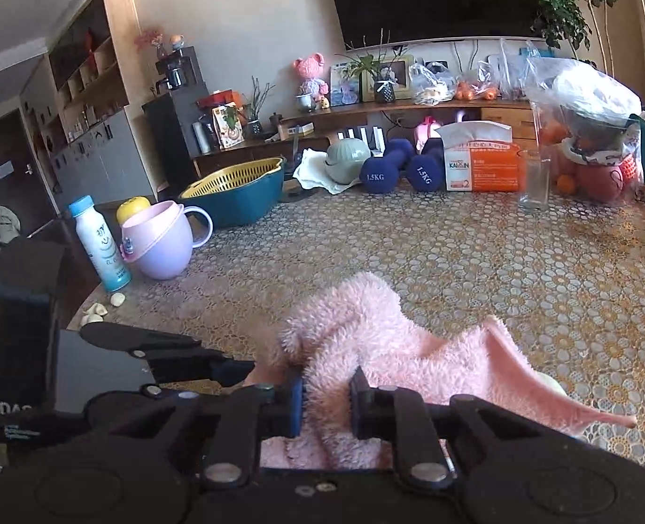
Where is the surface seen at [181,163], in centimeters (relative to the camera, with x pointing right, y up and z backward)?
(-112.9, 80.7, -258.9)

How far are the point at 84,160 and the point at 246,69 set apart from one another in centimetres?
249.7

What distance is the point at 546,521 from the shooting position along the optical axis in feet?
0.113

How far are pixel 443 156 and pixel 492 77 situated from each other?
1.411 metres

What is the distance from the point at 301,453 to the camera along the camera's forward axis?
0.113m

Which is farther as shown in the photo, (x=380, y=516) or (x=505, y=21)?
(x=505, y=21)

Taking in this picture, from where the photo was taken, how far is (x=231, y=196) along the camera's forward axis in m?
0.531

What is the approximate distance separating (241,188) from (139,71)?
9.970 ft

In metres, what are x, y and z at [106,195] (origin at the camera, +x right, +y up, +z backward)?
(-2.484, 0.812, -3.442)

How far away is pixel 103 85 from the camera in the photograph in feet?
8.900

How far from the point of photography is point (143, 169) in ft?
9.418

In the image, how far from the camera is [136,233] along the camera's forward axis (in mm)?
421

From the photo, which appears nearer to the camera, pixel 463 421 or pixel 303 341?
pixel 463 421

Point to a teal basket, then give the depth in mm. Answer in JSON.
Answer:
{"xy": [236, 191], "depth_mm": 525}

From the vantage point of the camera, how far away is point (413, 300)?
32.7 centimetres

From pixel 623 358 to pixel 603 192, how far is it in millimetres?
331

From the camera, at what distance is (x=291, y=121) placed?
79.54 inches

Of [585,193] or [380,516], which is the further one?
[585,193]
